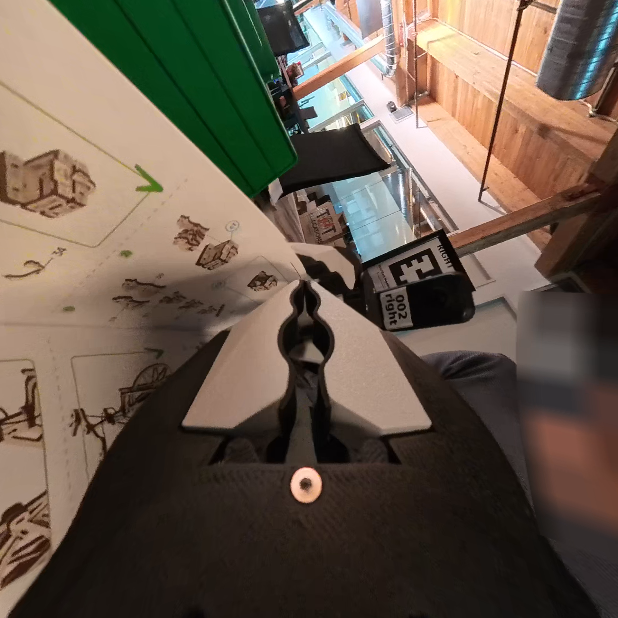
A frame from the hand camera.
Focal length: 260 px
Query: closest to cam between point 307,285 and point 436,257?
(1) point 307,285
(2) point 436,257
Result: (1) point 307,285
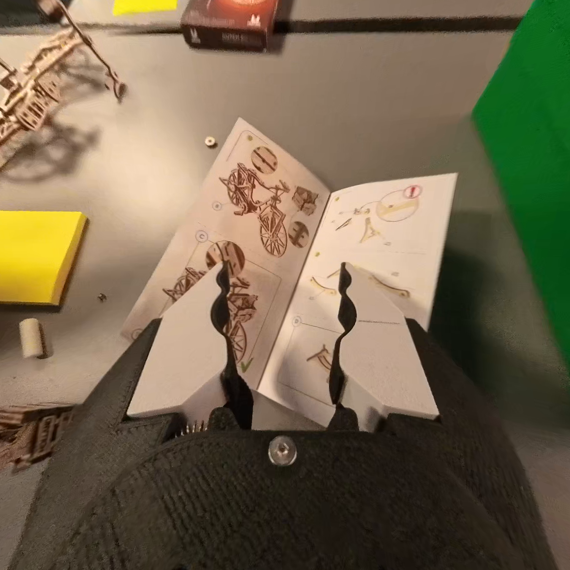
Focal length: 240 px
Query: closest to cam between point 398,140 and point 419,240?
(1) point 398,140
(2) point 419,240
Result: (2) point 419,240
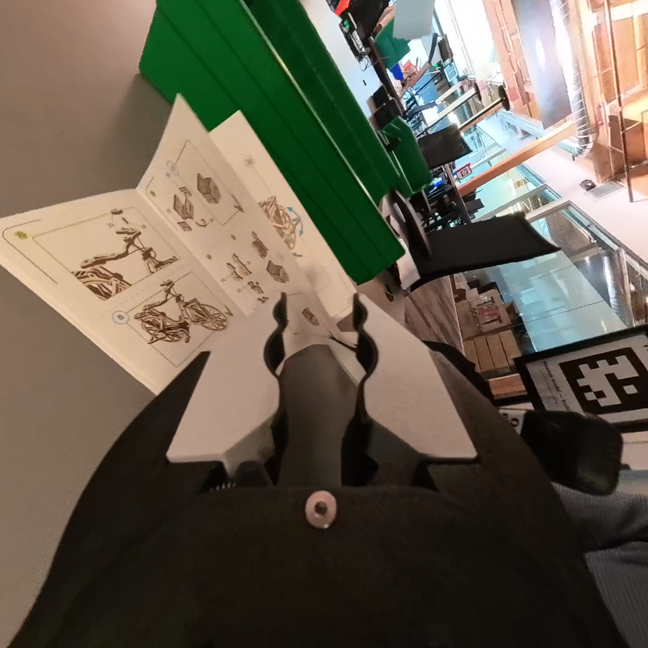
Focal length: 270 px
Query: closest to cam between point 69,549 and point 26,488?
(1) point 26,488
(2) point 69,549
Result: (2) point 69,549
